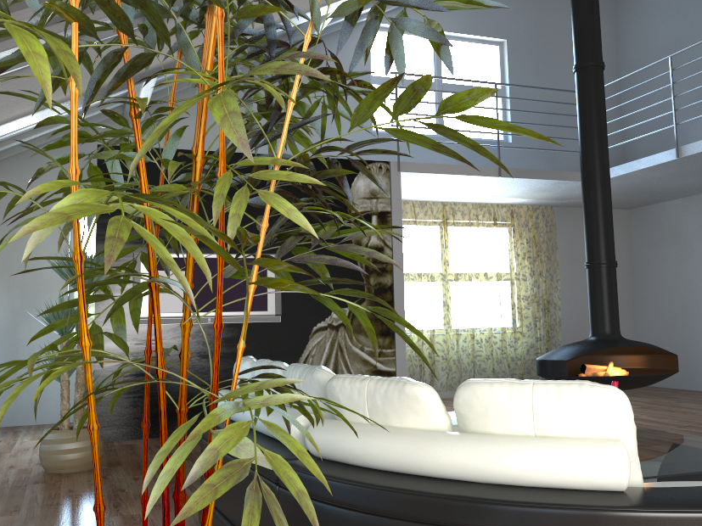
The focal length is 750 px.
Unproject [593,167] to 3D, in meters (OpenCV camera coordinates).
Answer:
(1.94, -0.76, 5.96)

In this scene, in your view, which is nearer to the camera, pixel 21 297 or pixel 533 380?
pixel 533 380

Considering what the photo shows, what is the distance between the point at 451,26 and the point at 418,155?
6.19 feet

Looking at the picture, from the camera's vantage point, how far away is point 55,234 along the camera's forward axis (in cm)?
812

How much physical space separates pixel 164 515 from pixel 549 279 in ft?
51.8

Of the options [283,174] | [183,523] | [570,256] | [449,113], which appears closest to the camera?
[449,113]

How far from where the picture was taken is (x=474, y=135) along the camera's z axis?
400 inches

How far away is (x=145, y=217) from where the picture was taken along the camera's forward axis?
4.39 feet

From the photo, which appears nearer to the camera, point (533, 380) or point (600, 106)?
point (533, 380)

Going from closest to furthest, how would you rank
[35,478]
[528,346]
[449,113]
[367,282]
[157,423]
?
[449,113] → [35,478] → [157,423] → [367,282] → [528,346]

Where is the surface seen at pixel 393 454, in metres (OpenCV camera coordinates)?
(0.12, 0.54, 2.13)

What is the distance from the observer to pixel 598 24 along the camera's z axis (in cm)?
606

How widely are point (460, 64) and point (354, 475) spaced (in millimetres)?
8777

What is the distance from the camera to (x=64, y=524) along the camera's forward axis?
3777mm

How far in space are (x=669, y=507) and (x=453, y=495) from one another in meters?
0.51

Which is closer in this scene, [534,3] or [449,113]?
[449,113]

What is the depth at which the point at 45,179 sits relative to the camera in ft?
26.7

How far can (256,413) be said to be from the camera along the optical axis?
1.55 m

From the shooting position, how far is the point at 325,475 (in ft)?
7.35

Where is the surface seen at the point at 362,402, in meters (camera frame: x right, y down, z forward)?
(0.03, 0.43, 2.32)

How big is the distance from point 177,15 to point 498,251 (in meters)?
19.9

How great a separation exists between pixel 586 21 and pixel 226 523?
4.88 m

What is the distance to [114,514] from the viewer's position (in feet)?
13.0
